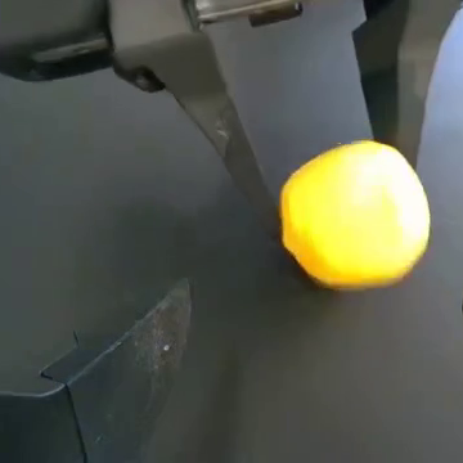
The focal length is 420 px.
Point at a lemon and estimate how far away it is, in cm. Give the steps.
Location: (354, 214)
Opposite edges: (280, 221), (429, 208)
Apparent size = √((429 − 280)² + (221 − 208)²) = 150 px
Actual size ≈ 4.9 cm
Distance = focal length × actual size ÷ apparent size = 420 × 4.9 ÷ 150 = 13.7 cm
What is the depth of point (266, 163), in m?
0.209
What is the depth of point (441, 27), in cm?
13.5
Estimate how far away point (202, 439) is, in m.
0.143
